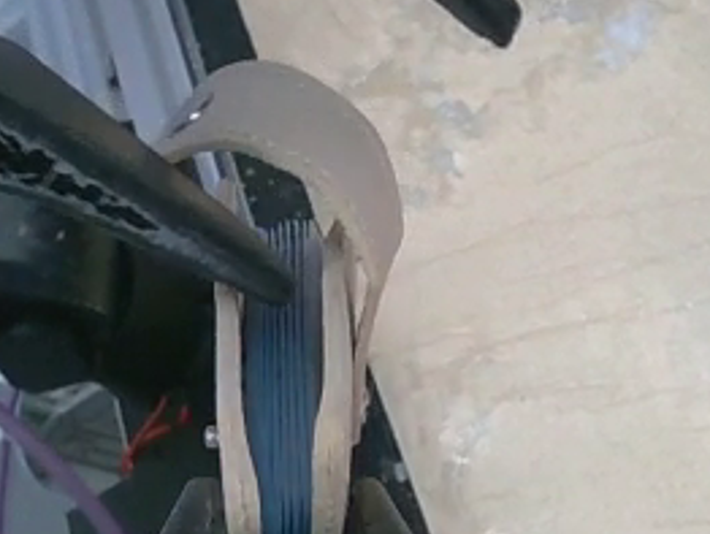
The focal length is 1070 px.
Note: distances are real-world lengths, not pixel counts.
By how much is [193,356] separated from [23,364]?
0.290 feet

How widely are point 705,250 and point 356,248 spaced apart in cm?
26.7

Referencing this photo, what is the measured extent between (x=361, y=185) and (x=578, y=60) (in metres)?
0.30

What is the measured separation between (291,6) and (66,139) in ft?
1.38

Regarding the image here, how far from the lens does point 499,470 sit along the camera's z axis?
397mm

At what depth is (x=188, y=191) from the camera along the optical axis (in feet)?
0.47

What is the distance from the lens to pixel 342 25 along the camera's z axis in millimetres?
514

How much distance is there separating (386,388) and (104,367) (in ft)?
0.38

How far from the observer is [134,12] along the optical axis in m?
0.59

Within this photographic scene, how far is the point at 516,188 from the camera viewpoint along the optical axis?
43.6 centimetres

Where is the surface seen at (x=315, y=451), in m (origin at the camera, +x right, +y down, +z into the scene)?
(-0.004, 0.021, 0.117)

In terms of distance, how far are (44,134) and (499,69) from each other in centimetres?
35.2

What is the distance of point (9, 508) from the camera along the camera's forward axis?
20.00 inches

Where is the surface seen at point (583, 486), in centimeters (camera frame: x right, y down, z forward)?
(8.2, 7.9, 37.9)

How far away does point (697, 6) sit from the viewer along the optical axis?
0.42m

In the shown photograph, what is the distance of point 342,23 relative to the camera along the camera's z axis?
1.687 ft

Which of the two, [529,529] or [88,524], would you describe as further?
[88,524]

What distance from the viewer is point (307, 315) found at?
0.14 m

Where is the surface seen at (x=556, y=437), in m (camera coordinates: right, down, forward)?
(0.074, 0.063, 0.390)
